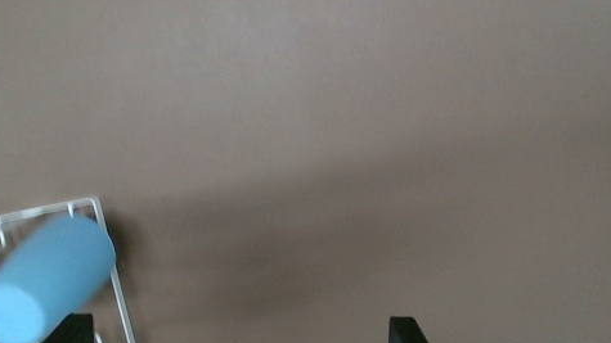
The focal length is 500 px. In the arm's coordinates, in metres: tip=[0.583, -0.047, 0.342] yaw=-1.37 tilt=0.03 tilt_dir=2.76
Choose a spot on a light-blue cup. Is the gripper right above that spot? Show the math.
Light-blue cup: pixel (61, 266)
Spot straight below the gripper: (271, 158)
Error right in the image ≈ -0.168 m
Error up in the image ≈ -0.067 m
Image right, in the arm's axes = (cos(yaw), sin(yaw)) = (cos(-1.37), sin(-1.37)) = (0.199, -0.980)
Image up, in the arm's axes = (-sin(yaw), cos(yaw)) = (0.980, 0.199)
Move = error right · image right + error up · image up = -0.168 · (0.199, -0.980) + (-0.067) · (0.980, 0.199) = (-0.099, 0.151) m
New position = tip + move = (0.583, -0.047) + (-0.099, 0.151) = (0.484, 0.104) m
Distance to move = √((-0.099)² + 0.151²) = 0.181 m
Lined up (within 0.02 m)? 0.181 ≥ 0.02, so no
